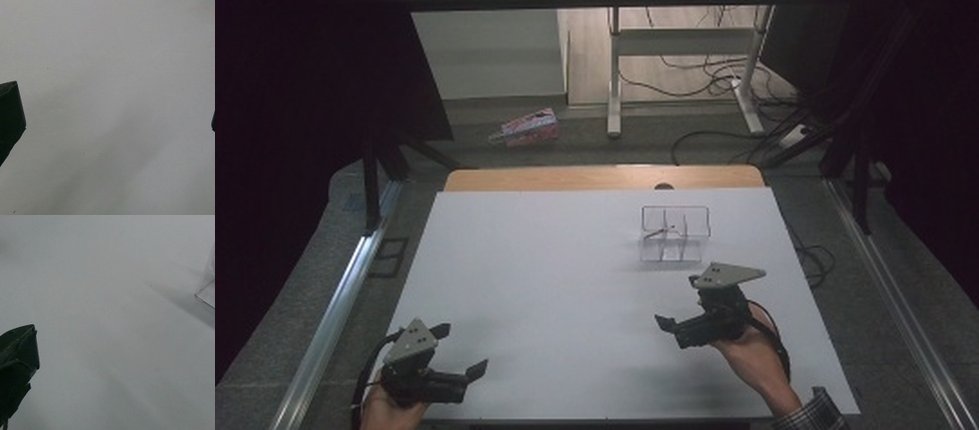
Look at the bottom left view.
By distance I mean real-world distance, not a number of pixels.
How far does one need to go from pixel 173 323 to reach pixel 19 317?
0.190 meters

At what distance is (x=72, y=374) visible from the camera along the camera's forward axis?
0.200m

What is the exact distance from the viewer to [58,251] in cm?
32.6

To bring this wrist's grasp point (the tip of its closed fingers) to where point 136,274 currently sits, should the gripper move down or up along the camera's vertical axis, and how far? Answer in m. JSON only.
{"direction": "up", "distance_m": 0.075}

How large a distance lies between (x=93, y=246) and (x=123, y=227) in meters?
0.074

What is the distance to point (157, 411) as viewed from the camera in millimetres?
173

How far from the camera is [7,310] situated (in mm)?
259

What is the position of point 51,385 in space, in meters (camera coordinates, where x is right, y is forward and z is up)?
(-0.056, 0.196, -0.063)

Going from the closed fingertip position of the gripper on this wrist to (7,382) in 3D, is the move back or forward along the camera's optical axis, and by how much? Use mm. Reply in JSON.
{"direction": "back", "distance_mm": 44}

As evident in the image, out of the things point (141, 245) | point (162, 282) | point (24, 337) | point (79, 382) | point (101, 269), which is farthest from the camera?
point (141, 245)

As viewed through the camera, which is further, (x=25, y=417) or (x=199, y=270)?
(x=199, y=270)

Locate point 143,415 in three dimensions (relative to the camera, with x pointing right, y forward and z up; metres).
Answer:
(0.033, 0.173, -0.083)

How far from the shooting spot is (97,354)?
21.1 centimetres

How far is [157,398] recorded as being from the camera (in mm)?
180

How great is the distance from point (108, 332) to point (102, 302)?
0.048 meters

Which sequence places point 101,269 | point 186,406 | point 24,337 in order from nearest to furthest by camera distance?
point 24,337 → point 186,406 → point 101,269

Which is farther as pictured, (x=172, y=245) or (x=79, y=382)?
(x=172, y=245)

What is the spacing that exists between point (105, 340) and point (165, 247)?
192mm

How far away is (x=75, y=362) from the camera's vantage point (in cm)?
20.8

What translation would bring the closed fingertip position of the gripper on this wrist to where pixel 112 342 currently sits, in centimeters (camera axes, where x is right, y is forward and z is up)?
(-0.7, 10.6, -1.6)

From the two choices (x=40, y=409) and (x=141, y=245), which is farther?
(x=141, y=245)

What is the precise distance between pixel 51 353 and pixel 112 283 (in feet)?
0.408

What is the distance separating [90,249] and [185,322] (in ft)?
0.642

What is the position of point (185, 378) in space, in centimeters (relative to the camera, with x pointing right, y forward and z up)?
(7.7, 18.7, -5.5)

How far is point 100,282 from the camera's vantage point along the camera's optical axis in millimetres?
275

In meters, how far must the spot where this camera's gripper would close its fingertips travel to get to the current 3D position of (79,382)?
0.107

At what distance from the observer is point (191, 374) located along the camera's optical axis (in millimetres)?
189
